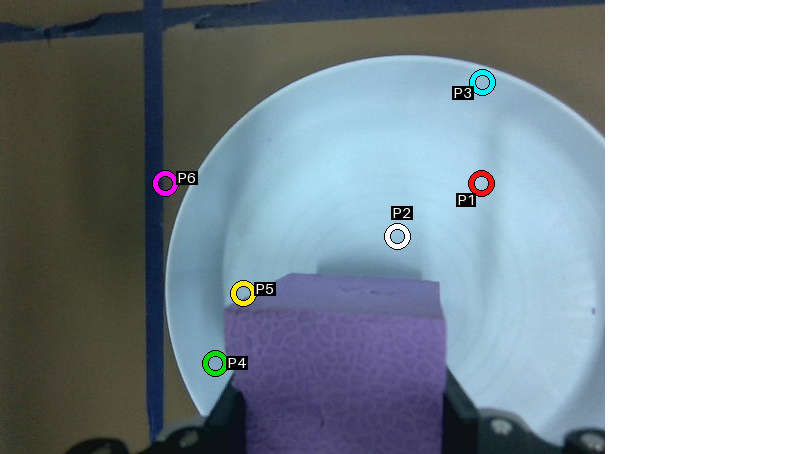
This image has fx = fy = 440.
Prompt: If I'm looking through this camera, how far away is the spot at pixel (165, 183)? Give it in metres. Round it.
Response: 0.21

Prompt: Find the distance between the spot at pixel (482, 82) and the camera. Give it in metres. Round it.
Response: 0.16

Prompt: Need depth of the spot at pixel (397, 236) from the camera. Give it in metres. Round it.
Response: 0.19

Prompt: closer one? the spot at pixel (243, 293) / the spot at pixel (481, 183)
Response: spot at pixel (481, 183)

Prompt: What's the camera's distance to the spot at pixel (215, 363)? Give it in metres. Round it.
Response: 0.20

